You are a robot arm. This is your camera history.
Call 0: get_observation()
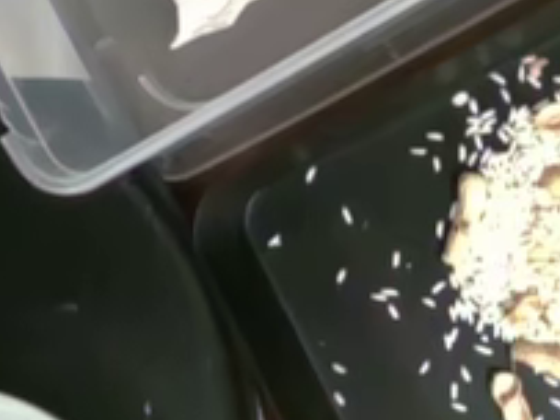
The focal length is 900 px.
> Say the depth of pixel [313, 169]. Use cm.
Maybe 37.1 centimetres.
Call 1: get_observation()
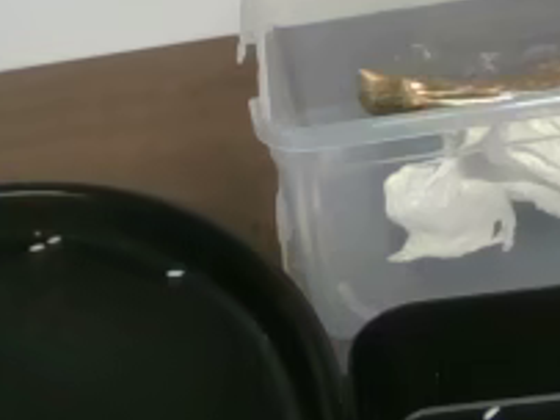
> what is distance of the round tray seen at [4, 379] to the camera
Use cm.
Roughly 36.4 centimetres.
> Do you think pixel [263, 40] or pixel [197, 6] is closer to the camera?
It looks like pixel [263, 40] is nearer.
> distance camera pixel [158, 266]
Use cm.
I'd say 40.7 centimetres.
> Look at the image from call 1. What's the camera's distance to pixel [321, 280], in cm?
It's roughly 37.3 centimetres from the lens.
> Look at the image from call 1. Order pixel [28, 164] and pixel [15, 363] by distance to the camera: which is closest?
The nearer one is pixel [15, 363].
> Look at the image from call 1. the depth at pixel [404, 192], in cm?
About 40.8 centimetres from the camera.
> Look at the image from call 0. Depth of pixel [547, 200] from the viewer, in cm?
Roughly 35.0 centimetres.
